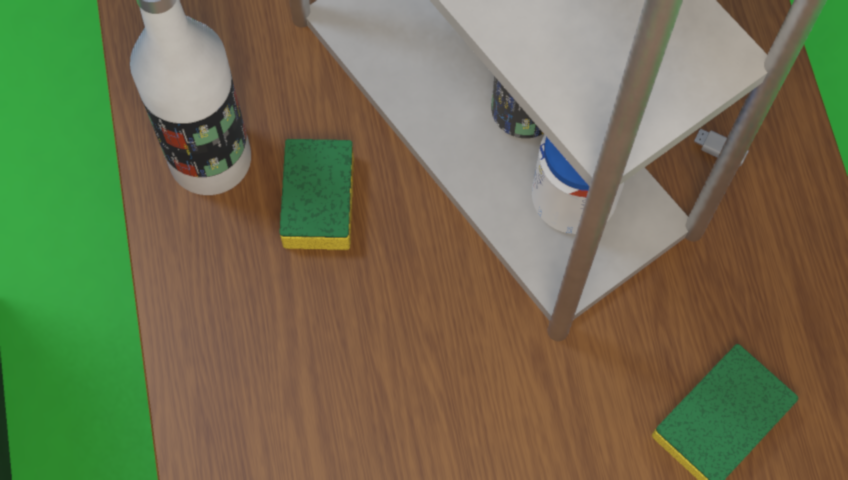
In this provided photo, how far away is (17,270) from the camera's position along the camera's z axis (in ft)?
7.011

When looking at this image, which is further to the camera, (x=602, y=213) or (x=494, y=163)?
(x=494, y=163)

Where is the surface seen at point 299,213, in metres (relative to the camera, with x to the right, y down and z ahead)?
(-0.109, -0.023, 1.234)

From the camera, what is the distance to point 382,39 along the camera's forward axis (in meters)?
1.320

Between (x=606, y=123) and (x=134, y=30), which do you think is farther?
(x=134, y=30)

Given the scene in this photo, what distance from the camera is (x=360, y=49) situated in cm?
131.6

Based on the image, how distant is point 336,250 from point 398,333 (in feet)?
0.314

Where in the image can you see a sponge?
(317, 194)

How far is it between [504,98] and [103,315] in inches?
42.20

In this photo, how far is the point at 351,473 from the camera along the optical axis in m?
1.188

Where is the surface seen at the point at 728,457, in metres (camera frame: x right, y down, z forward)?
(0.253, 0.181, 1.167)

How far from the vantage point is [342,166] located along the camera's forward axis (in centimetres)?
125.0

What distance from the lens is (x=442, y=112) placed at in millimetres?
1293

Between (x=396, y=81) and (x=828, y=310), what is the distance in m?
0.441

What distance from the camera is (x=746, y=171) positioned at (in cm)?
129.0

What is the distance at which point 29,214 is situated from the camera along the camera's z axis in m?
2.170

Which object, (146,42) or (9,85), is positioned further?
(9,85)

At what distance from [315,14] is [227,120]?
202 mm
